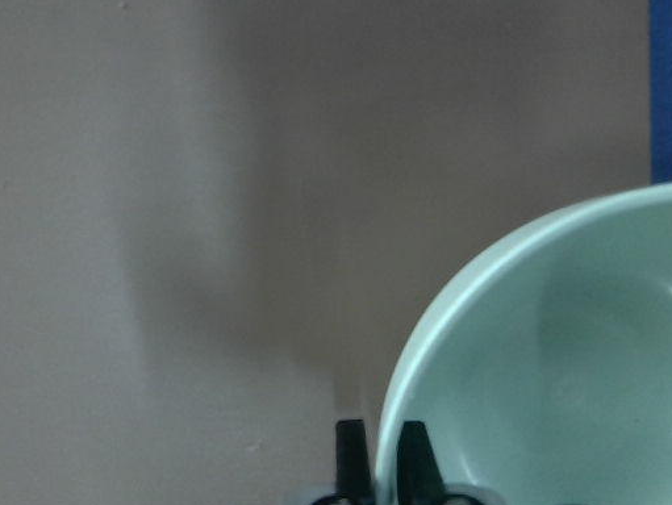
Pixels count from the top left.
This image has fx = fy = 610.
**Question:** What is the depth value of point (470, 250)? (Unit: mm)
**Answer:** 179

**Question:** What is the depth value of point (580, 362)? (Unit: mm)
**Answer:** 181

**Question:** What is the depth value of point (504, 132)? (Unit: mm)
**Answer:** 173

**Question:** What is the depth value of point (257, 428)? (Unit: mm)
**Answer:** 182

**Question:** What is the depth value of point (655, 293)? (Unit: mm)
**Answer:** 170

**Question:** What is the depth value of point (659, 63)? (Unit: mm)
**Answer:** 174

